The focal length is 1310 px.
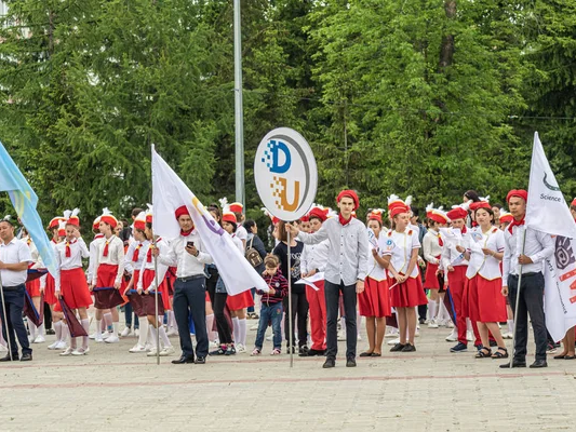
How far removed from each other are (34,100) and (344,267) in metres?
30.3

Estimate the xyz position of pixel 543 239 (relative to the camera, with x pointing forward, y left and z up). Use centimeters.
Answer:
(1436, -279, -25)

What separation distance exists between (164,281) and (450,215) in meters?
4.14

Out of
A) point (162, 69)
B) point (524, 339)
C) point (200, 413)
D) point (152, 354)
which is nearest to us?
point (200, 413)

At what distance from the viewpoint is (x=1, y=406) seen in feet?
39.4

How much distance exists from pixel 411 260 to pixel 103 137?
70.8ft

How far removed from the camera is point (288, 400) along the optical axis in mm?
11899

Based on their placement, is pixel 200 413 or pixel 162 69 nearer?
pixel 200 413

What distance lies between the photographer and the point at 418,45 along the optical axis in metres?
40.9

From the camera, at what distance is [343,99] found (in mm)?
43795

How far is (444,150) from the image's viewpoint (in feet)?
134

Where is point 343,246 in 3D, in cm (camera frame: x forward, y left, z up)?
(1490, -63, -35)

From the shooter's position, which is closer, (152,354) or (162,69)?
(152,354)

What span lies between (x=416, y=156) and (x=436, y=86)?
7.75 ft

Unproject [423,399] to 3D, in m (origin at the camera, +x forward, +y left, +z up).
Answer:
(11.78, -1.21, -1.64)

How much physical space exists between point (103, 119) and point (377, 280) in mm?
22458

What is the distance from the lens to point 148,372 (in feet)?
49.5

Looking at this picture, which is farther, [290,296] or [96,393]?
[290,296]

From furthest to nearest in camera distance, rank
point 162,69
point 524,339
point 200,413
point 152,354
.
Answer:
1. point 162,69
2. point 152,354
3. point 524,339
4. point 200,413

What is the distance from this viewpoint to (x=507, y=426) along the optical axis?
1006cm

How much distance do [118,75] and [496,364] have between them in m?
25.5

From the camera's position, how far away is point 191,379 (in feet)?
45.9

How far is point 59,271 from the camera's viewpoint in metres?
18.6
